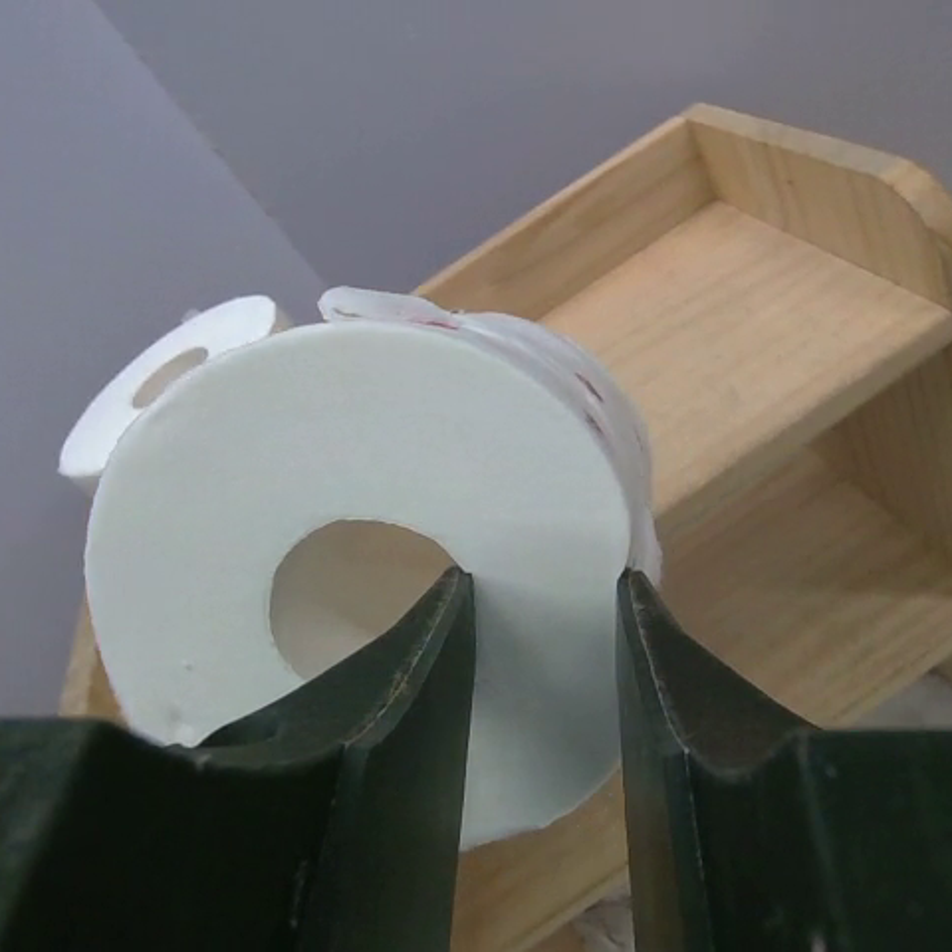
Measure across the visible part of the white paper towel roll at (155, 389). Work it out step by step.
Real span: about 10.5 cm
Edge pixels: (60, 472), (262, 297)
Span in pixels = sqrt((262 - 60)^2 + (472 - 297)^2) = 267 px
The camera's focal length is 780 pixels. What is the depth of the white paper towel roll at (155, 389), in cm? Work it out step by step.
Distance from the camera = focal length * real span / span in pixels = 780 * 10.5 / 267 = 30.7 cm
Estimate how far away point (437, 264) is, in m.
0.606
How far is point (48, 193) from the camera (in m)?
0.527
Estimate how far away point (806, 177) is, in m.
0.350
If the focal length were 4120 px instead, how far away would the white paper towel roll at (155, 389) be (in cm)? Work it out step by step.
Distance from the camera = focal length * real span / span in pixels = 4120 * 10.5 / 267 = 162.0 cm
